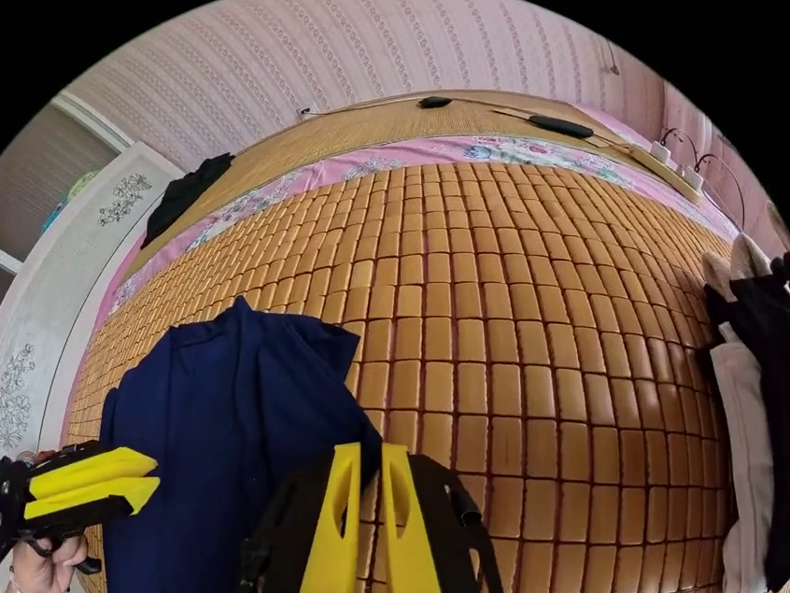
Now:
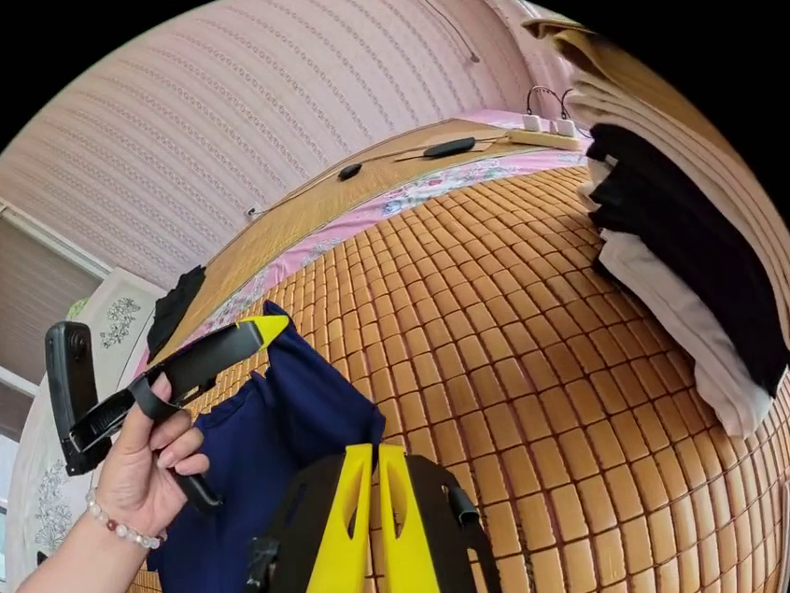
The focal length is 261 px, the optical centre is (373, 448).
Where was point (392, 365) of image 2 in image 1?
[427, 361]
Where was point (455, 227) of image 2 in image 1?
[556, 210]
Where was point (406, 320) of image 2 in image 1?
[464, 302]
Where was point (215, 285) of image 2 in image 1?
[236, 176]
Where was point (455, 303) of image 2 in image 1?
[536, 309]
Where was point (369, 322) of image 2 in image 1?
[412, 282]
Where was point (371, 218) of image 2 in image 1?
[448, 155]
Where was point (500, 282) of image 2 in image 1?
[597, 309]
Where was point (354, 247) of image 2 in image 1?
[418, 177]
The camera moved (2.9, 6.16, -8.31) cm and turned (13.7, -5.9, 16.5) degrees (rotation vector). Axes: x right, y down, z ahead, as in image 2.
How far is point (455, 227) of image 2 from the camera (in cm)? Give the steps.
In image 1: (556, 210)
Lens distortion: too large to triangulate
Depth by eye ~ 32.8 cm
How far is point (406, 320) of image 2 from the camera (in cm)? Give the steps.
In image 1: (464, 302)
Lens distortion: too large to triangulate
Depth by eye ~ 31.0 cm
